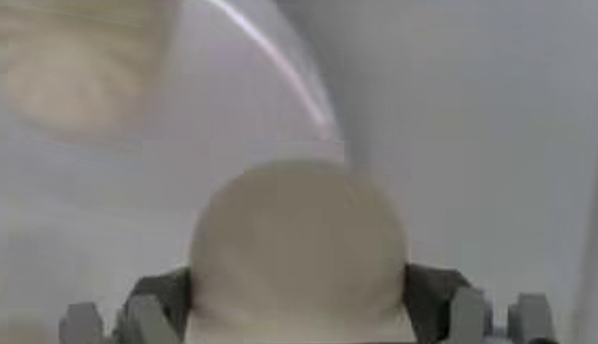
For this image, determine the depth of the spot at column 410, row 5. I need it in centimeters.
38.4 centimeters
Find the depth of the spot at column 252, row 135. I need it in centimeters.
35.2 centimeters
The spot at column 187, row 72: less than 14 centimeters from camera?
No
Please report the distance between the lens and the spot at column 204, row 198. I need it in centimeters.
35.3 centimeters
Would you say the spot at column 376, row 145 lies more than 21 centimeters from where the camera is?
Yes
I'm wondering how far the spot at column 252, row 135 is from the spot at column 53, row 68. I need it in centimeters.
10.2 centimeters
Now find how far the spot at column 410, row 5 is from the spot at column 204, row 198. I need it in centimeters.
15.6 centimeters
